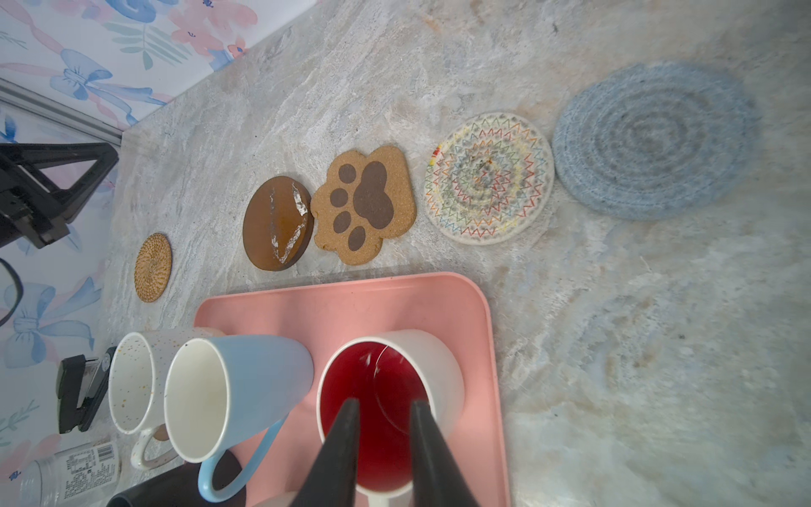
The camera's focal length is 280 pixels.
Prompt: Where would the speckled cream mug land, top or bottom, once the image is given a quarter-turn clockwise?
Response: Top.

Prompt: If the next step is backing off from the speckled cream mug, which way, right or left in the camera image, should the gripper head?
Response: Right.

